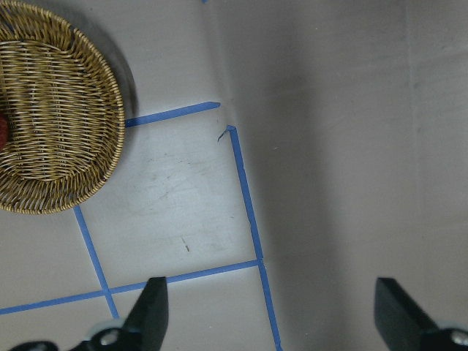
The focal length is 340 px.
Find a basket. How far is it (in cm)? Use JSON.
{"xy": [62, 104], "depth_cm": 42.2}
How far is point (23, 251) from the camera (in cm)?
47.9
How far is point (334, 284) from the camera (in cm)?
50.4
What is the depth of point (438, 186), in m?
0.467
